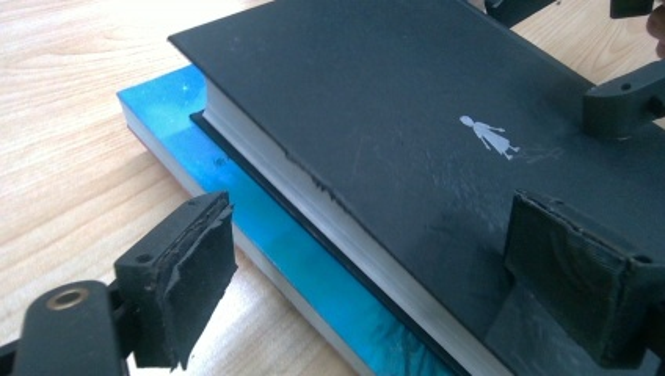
Question: Determine the distance from the surface at (574, 351) to the surface at (562, 149). Use centimetres.
Answer: The estimated distance from the surface at (562, 149) to the surface at (574, 351) is 7.8 cm.

Question: Determine the distance from the surface at (258, 38) to the surface at (30, 157). Use centimetres.
Answer: The estimated distance from the surface at (30, 157) to the surface at (258, 38) is 12.8 cm.

Question: Determine the distance from the surface at (116, 165) to the surface at (239, 267). Use centimetres.
Answer: The estimated distance from the surface at (239, 267) to the surface at (116, 165) is 8.3 cm.

Question: what is distance of the surface at (116, 165) to the camera
Use centimetres.
Answer: From where the picture was taken, the surface at (116, 165) is about 17.1 cm away.

Question: The surface at (562, 149) or the surface at (574, 351): which one is nearer the camera?
Answer: In this photo, of the surface at (562, 149) and the surface at (574, 351), the one closer to the camera is the surface at (574, 351).

